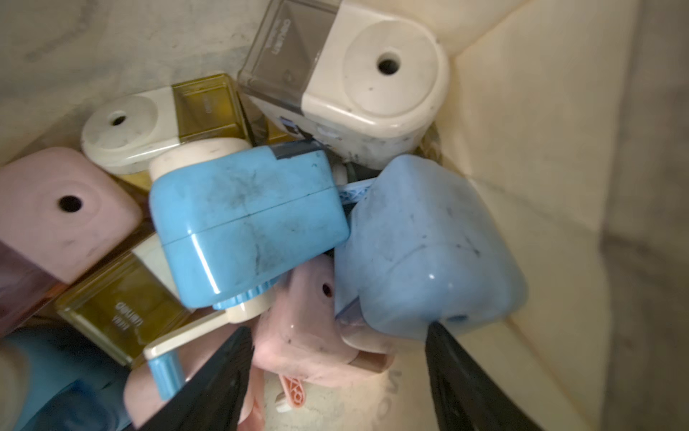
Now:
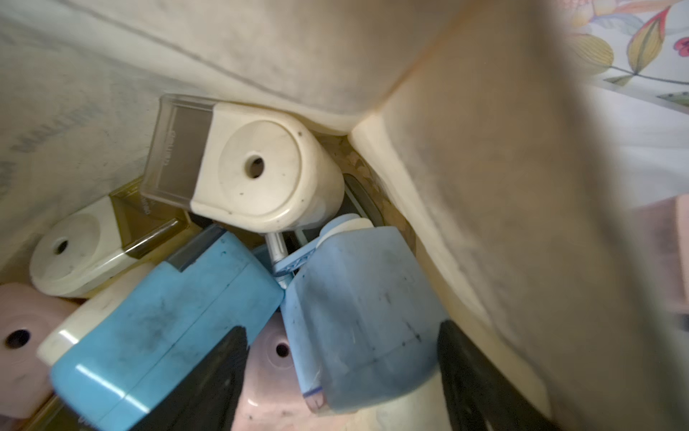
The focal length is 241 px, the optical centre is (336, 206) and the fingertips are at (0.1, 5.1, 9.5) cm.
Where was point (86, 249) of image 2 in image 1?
[143, 128]
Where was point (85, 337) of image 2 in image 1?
[190, 165]
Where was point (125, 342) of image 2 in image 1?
[216, 187]
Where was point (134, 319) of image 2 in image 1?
[229, 173]
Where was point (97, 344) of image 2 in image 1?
[196, 176]
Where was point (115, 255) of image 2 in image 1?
[169, 143]
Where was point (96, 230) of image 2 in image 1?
[154, 114]
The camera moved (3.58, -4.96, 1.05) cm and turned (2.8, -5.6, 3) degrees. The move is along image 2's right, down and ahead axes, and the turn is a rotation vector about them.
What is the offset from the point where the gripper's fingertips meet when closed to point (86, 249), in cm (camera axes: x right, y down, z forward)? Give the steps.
Same point in image 1: (143, 128)
Lens distortion: small, but non-square pixels can throw off triangulation
Depth ≈ 13.5 cm
Right of the camera = (x - centre x) × depth / focal length = (86 - 336) × 13.5 / 241 = -14.0 cm
Down from the camera = (y - centre y) × depth / focal length = (249 - 206) × 13.5 / 241 = 2.4 cm
Offset = (right, down, depth) - fingertips = (-14.0, 2.4, 13.5) - (0.1, 5.1, 9.5) = (-14.1, -2.7, 4.0) cm
If I closed now, would that point be between the fingertips? no
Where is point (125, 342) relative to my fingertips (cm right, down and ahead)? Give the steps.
Same point in image 1: (216, 187)
Lens distortion: small
Corrected for the turn = (216, 187) rotated by (-2.8, 5.6, -3) degrees = (244, 205)
Disparity in y = 205 - 342 = -137 px
Pixels from centre = 205 - 206 = -1 px
Depth = (focal length × move down - pixels from centre × move ahead) / disparity = (241 × (-4.96) - (-1) × 1.05) / (-137) = (-1195.36 - (-1.05)) / (-137) = -1194.31 / (-137) = 8.7 cm
Right of the camera ≈ -7.6 cm
Down from the camera ≈ 4.6 cm
Offset = (right, down, depth) - fingertips = (-7.6, 4.6, 8.7) - (0.1, 5.1, 9.5) = (-7.7, -0.5, -0.8) cm
If I closed now, would that point be between the fingertips? no
